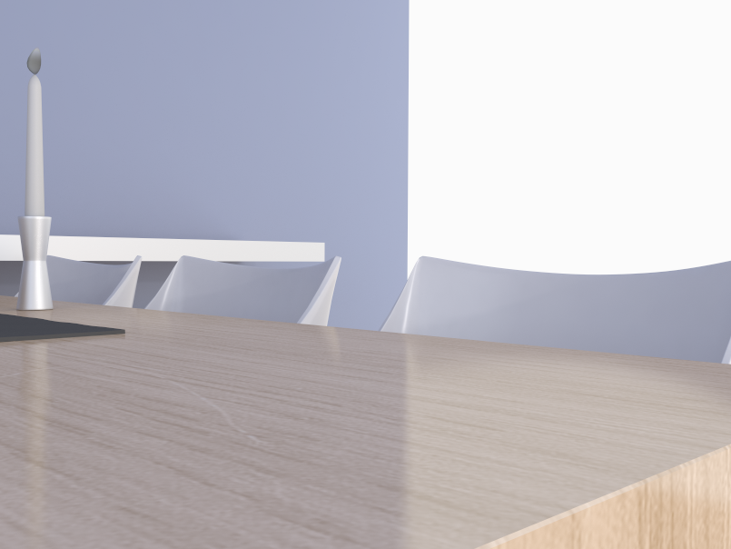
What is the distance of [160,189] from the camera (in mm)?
2738

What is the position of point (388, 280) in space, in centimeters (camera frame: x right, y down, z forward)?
(10, 3, 350)

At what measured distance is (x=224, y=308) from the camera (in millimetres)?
1435

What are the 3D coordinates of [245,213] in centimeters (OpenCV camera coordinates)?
(-44, -23, 298)

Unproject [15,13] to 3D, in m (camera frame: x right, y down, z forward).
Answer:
(-1.02, -0.77, 2.41)

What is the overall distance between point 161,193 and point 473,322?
1.94m

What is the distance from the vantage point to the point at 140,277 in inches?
106

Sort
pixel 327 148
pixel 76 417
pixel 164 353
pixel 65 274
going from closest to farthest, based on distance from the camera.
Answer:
pixel 76 417 < pixel 164 353 < pixel 65 274 < pixel 327 148

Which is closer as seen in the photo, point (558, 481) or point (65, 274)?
point (558, 481)

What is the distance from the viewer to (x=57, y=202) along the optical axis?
2.50 m

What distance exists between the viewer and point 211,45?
9.40 ft

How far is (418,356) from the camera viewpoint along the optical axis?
0.58 m

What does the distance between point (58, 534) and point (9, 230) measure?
2.41 meters

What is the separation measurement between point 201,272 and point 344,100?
1.98 metres

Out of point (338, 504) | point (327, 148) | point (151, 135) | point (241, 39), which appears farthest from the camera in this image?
point (327, 148)

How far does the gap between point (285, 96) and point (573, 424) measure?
288 centimetres

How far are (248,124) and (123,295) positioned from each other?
4.98 ft

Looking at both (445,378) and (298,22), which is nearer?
(445,378)

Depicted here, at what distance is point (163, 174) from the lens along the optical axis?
275 cm

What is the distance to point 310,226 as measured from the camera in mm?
3190

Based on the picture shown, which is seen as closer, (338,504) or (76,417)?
(338,504)

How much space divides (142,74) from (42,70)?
328 millimetres

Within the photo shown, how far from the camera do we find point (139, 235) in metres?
2.69
